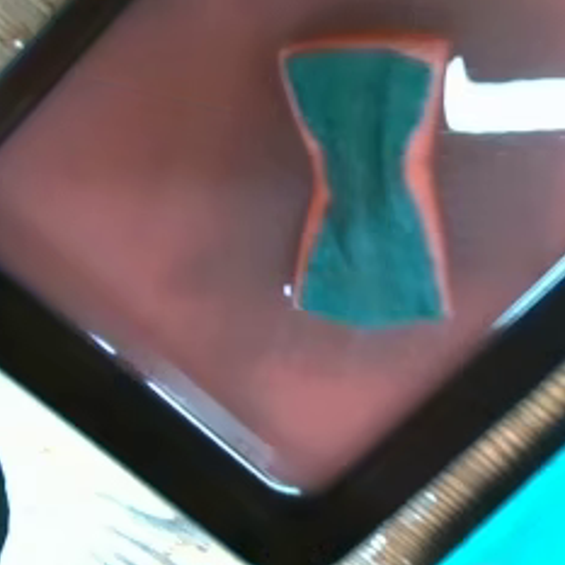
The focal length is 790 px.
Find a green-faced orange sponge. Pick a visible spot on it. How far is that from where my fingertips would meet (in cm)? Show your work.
Where the fingertips would meet: pixel (381, 485), depth ≈ 9.5 cm
Green-faced orange sponge: pixel (362, 81), depth ≈ 23.4 cm
Ahead = object depth - fingertip depth = 23.4 - 9.5 = 13.9 cm
Right of the fingertips ≈ -0.7 cm
Down from the fingertips ≈ -7.1 cm
Distance = √(ahead² + right² + down²) = √(13.9² + (-0.7)² + (-7.1)²) = 15.6 cm
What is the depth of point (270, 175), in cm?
27.1
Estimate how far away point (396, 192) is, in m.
0.248
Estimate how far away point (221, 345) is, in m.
0.288
